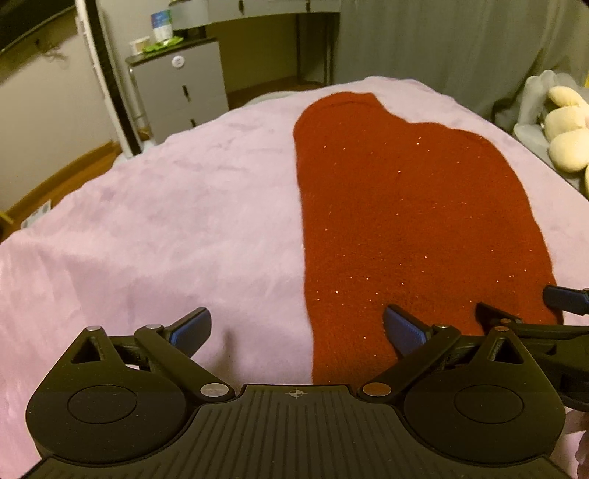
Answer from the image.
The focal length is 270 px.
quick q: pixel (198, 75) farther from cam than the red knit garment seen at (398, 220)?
Yep.

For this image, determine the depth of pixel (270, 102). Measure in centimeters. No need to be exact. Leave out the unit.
44

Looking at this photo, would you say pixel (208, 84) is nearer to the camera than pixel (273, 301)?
Nope.

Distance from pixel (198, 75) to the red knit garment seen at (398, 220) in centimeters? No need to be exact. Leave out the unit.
122

